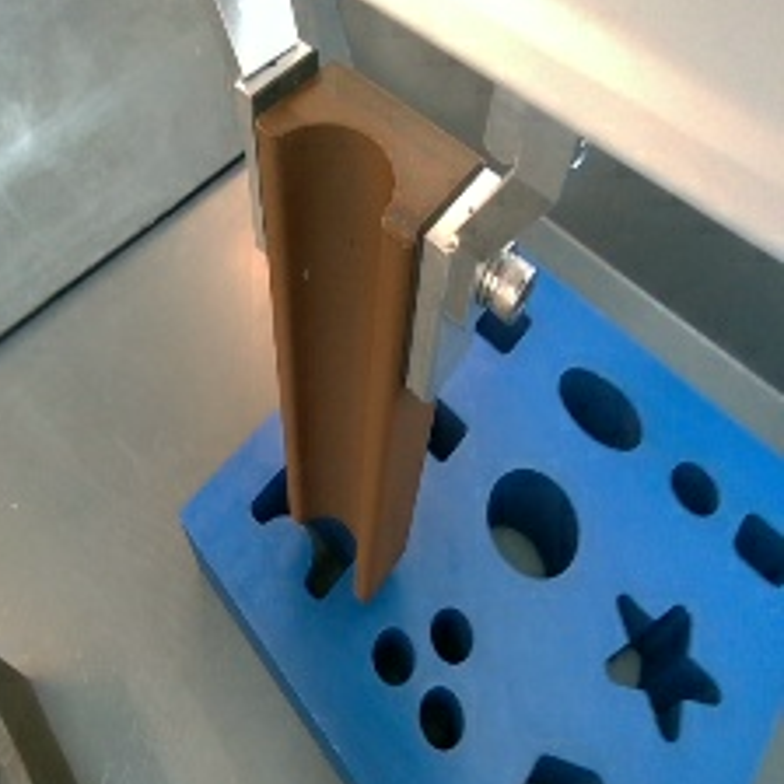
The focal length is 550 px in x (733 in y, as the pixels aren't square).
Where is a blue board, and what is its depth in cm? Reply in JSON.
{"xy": [635, 516], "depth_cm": 25.6}
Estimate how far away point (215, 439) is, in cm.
33.8
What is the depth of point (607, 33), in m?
0.068
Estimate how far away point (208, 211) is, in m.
0.428
